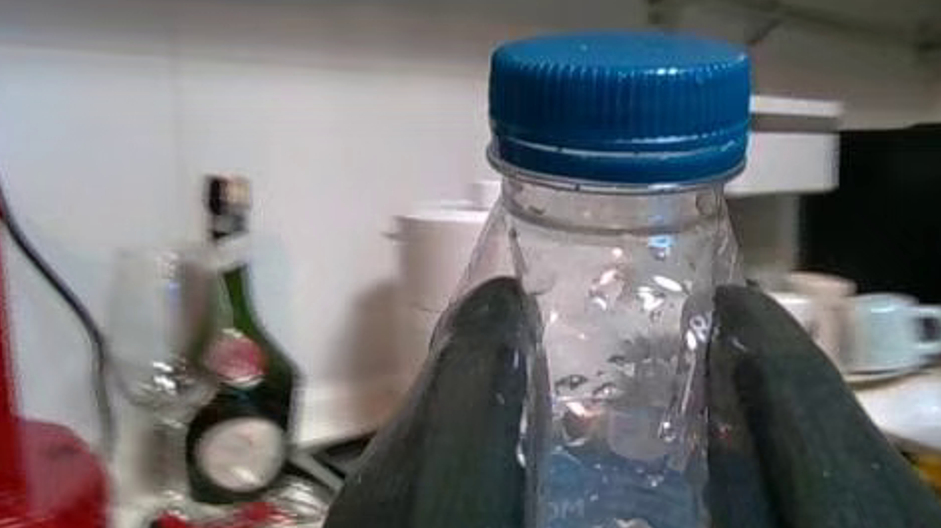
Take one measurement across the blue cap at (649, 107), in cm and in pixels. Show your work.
Physical span ≈ 2.9 cm
Edges: (489, 107), (748, 107)
Span in pixels = 748 − 489 = 259 px
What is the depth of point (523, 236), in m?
0.096
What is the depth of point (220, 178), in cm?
57.5
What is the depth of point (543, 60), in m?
0.087
